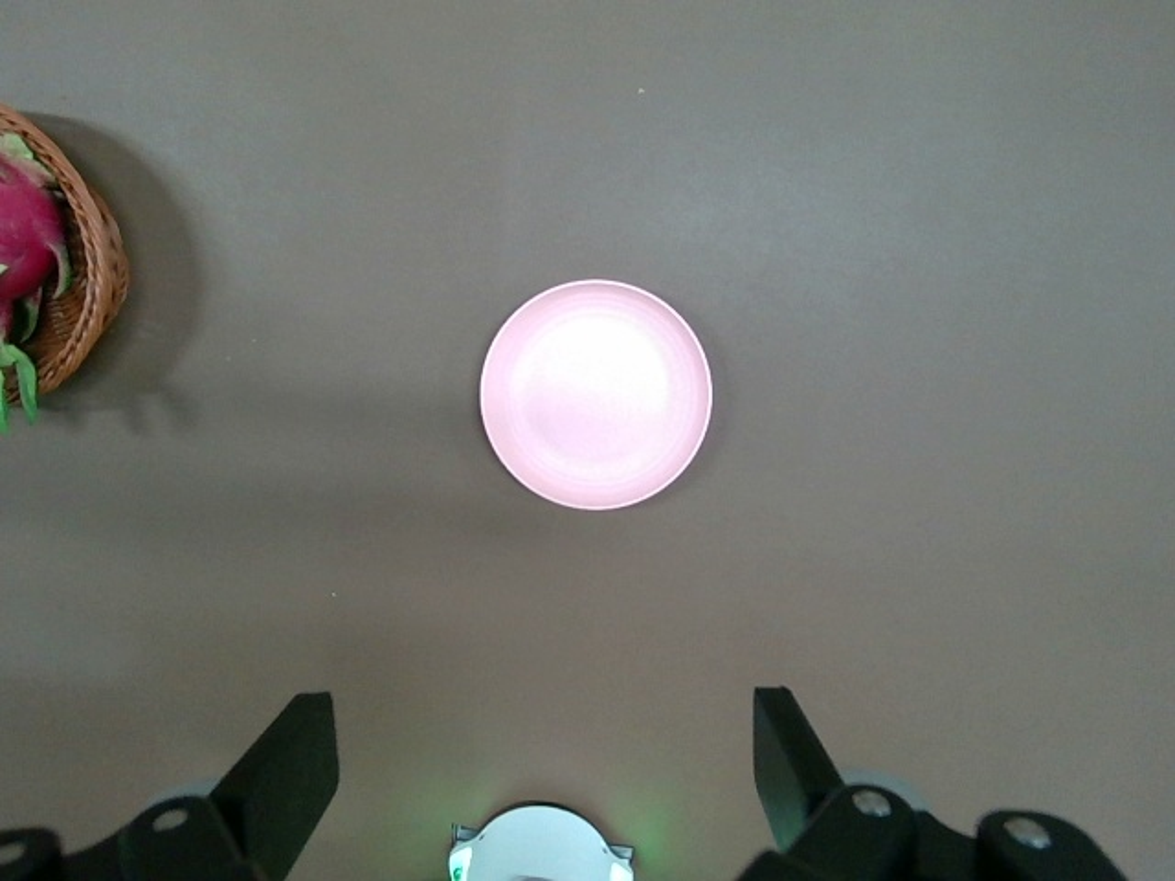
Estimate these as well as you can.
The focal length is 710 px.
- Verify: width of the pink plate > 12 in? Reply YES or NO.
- NO
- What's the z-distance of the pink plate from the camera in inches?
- 24.2 in
